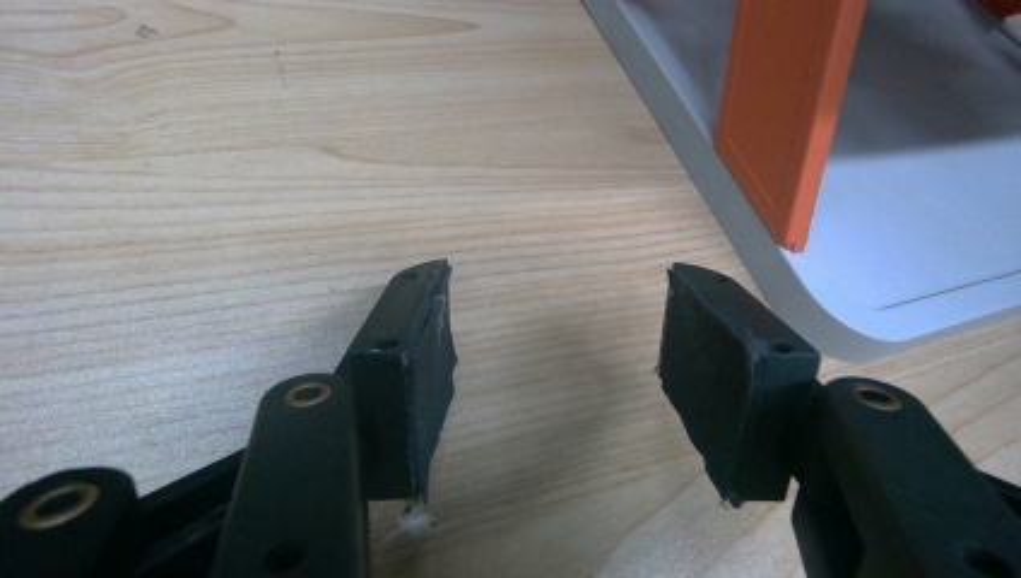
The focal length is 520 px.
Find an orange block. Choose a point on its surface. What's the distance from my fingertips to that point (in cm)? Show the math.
Where the fingertips would meet: pixel (555, 324), depth ≈ 11.4 cm
Orange block: pixel (795, 34), depth ≈ 12.1 cm
Forward = object depth − fingertip depth = 12.1 − 11.4 = 0.7 cm
Right of the fingertips ≈ 5.7 cm
Down from the fingertips ≈ -6.7 cm
Straight-line distance = √(forward² + right² + down²) = √(0.7² + 5.7² + (-6.7)²) = 8.8 cm
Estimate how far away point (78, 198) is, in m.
0.107
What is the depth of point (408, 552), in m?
0.089
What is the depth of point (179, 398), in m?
0.093
